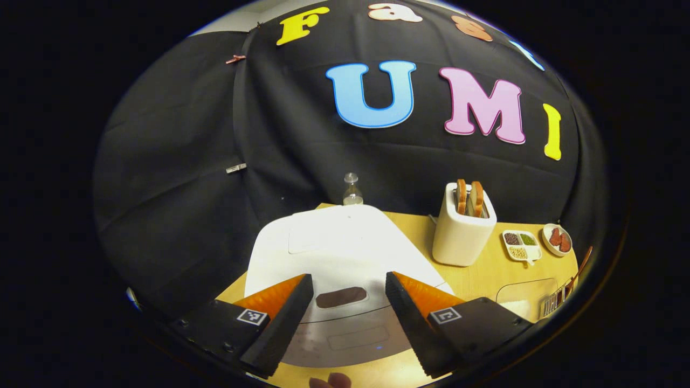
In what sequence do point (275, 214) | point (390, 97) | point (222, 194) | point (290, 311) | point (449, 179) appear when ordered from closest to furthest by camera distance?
point (290, 311), point (390, 97), point (449, 179), point (222, 194), point (275, 214)

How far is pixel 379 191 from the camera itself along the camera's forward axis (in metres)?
0.672

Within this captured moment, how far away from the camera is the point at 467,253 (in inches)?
12.80

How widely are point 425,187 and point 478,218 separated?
0.328 meters

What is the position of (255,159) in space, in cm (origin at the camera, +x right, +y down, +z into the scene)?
(-45.2, -21.7, 76.3)

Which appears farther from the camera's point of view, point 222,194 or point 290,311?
point 222,194

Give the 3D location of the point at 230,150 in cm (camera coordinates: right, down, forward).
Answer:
(-56.4, -26.0, 68.2)

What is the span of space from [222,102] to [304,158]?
560mm

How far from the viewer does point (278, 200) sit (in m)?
0.859

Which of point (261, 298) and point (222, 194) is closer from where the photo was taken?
point (261, 298)

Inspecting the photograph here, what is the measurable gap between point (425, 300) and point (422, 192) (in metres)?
0.596

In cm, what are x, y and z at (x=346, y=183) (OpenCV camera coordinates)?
(0.4, -4.7, 51.5)

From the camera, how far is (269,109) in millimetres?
621

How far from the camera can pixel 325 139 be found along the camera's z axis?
0.628m

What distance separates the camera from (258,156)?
75.3 centimetres

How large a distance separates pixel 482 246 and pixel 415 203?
0.370m

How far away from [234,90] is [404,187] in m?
0.970

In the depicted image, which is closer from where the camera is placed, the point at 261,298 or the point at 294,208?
the point at 261,298

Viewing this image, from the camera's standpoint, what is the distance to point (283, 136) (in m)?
0.671

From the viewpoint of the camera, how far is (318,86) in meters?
0.530

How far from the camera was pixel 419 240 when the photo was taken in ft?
1.633

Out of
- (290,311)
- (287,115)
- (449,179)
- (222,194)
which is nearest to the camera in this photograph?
(290,311)

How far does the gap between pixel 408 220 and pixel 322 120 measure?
54.2 cm
